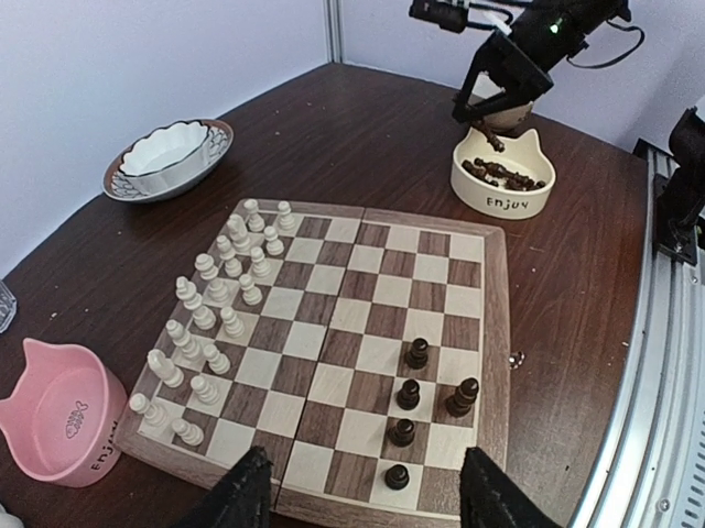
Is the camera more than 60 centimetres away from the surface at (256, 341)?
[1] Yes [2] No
[2]
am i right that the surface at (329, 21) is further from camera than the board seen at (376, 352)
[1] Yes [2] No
[1]
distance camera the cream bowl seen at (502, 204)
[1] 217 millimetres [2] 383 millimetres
[2]
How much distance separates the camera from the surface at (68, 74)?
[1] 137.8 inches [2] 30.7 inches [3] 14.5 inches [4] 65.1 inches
[3]
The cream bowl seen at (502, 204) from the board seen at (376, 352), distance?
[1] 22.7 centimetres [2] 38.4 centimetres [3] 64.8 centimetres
[1]
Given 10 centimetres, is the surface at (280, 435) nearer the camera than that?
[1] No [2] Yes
[1]
